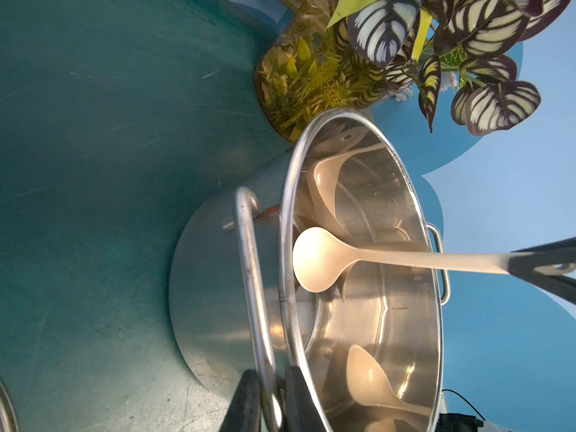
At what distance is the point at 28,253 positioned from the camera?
0.161m

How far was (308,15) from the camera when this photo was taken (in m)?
0.309

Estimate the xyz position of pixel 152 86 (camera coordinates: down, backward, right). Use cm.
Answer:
(-12.6, -25.1, -14.3)

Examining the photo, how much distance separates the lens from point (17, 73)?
17.7 cm

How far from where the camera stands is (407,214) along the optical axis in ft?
0.928

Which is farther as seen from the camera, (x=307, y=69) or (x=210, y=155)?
(x=307, y=69)

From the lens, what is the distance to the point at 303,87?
0.338m

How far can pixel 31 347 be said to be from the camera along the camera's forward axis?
0.152m

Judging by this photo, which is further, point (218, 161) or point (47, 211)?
point (218, 161)

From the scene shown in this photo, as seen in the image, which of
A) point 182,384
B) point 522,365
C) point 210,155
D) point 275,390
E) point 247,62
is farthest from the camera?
point 522,365

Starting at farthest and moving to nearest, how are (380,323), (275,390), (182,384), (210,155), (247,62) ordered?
(247,62) → (380,323) → (210,155) → (182,384) → (275,390)

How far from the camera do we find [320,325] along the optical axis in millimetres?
351

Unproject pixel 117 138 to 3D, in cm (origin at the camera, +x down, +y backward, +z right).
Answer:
(-6.6, -21.8, -15.8)

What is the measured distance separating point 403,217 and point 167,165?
0.266 meters

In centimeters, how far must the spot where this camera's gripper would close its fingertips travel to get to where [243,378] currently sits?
1.6

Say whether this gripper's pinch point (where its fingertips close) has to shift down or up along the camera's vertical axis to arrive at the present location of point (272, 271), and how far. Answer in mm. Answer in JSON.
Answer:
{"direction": "up", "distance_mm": 30}

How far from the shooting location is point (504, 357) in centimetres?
61.1

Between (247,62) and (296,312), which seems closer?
(296,312)

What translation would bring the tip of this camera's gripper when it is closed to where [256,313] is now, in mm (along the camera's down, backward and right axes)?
(-16, -6, -8)

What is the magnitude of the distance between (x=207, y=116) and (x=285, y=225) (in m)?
0.236

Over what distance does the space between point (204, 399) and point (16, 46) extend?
0.320 metres

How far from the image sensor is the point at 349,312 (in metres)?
0.341

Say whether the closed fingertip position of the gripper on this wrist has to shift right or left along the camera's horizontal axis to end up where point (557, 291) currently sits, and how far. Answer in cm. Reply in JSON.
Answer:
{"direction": "right", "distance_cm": 22.1}

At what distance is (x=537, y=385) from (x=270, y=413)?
0.825m

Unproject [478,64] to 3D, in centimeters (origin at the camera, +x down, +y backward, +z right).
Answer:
(-13.2, -24.1, 17.7)

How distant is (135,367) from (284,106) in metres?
0.337

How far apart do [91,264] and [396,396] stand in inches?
12.74
